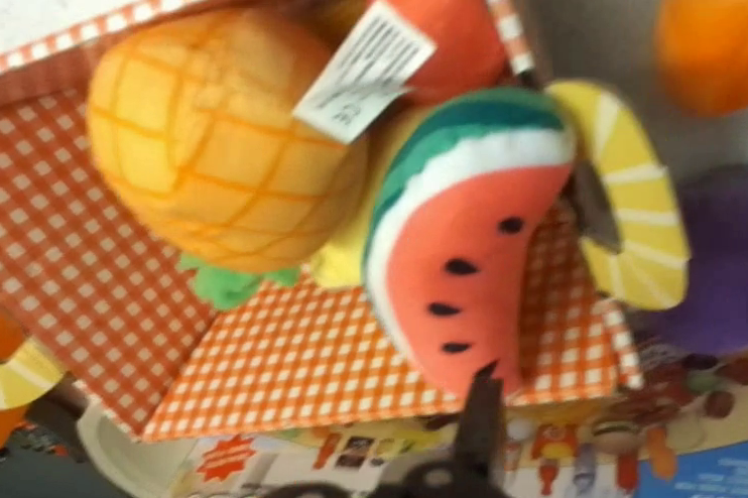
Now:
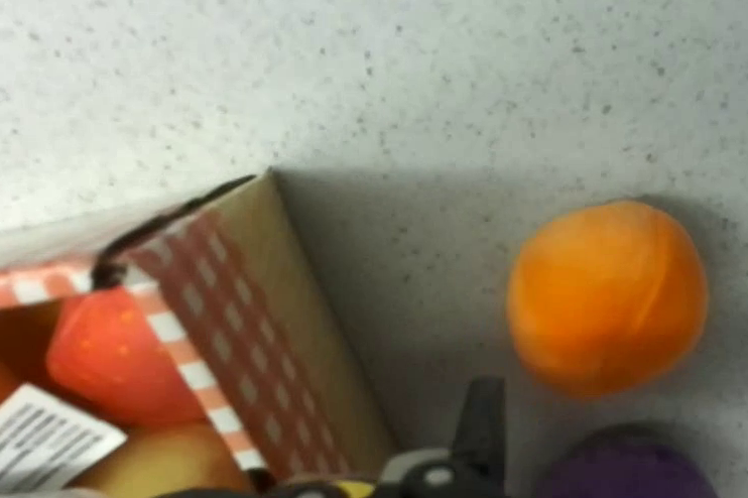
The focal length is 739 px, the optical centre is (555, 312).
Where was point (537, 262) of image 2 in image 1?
out of view
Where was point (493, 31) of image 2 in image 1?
out of view
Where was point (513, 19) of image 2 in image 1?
out of view
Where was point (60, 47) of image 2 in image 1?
out of view
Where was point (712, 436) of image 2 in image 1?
out of view
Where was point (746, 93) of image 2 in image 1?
out of view
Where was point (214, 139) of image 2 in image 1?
out of view
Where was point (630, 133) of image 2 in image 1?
out of view
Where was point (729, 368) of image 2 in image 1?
out of view
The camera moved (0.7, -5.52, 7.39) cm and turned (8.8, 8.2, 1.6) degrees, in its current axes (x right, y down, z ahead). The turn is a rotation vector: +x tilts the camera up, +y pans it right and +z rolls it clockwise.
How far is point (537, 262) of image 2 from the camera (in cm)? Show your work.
Same point in image 1: out of view, so can't triangulate
Depth: about 19.4 cm
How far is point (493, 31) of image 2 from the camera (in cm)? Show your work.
Same point in image 1: out of view, so can't triangulate
Depth: about 19.1 cm
